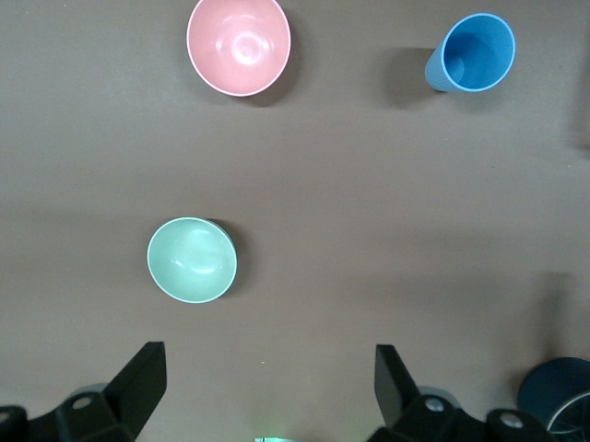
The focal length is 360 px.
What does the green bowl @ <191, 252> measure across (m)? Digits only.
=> 0.132
